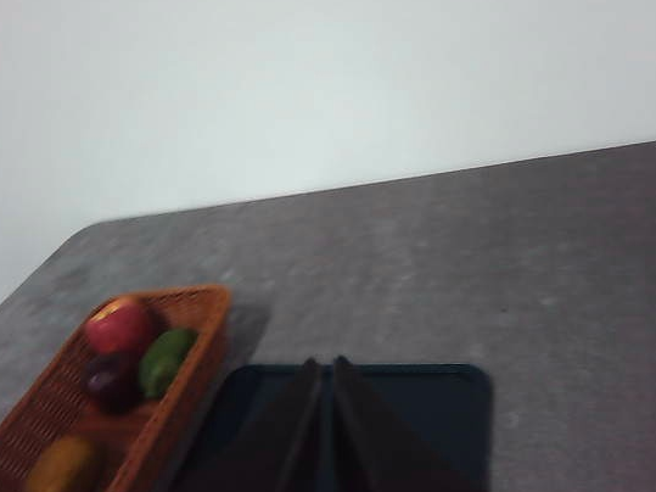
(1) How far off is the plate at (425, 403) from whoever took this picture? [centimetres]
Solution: 47.1cm
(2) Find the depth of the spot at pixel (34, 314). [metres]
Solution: 0.828m
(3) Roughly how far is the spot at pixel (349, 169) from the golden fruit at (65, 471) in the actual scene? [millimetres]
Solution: 540mm
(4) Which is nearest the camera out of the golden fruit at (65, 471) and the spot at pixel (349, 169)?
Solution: the golden fruit at (65, 471)
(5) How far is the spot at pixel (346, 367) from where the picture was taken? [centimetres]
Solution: 11.6cm
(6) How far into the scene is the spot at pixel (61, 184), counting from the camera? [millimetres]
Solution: 1010mm
